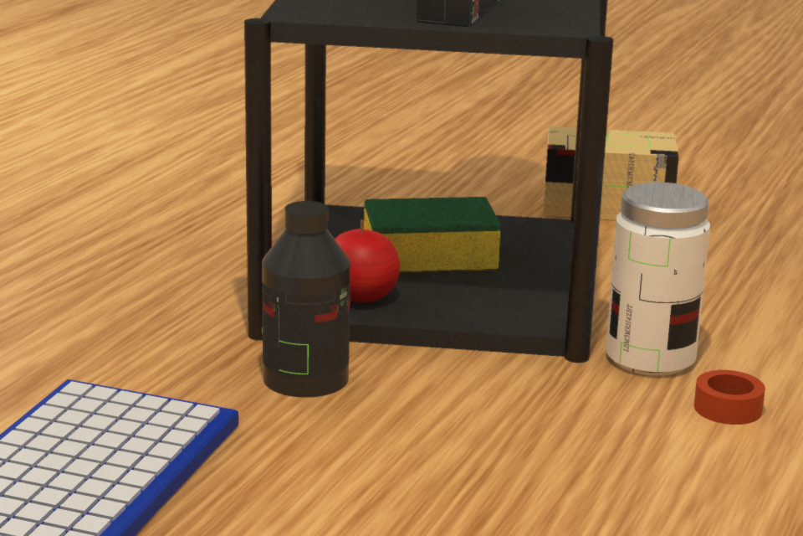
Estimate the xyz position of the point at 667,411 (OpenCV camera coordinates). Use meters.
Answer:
(0.186, 0.100, 1.123)

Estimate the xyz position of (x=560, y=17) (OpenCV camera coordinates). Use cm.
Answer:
(11.5, -18.2, 116.7)

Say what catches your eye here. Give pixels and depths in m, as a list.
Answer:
- sponge [437,232]: 1.299 m
- bottle [305,306]: 1.103 m

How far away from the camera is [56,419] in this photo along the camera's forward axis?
1.058 metres

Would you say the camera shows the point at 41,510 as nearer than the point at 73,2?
Yes

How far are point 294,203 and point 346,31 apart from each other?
0.127m

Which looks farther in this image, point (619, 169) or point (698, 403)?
point (619, 169)

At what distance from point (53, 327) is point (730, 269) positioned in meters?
0.567

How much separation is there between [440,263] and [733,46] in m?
0.927

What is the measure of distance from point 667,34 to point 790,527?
1258 millimetres

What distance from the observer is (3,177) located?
5.072 feet

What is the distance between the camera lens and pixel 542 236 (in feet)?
4.571

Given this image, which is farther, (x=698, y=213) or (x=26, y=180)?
(x=26, y=180)

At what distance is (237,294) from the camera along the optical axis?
4.251ft

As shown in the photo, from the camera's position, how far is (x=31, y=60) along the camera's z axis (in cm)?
194.2

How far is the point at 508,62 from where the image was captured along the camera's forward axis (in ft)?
6.532

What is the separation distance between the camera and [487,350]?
1207 millimetres

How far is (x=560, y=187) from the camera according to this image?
1.469m
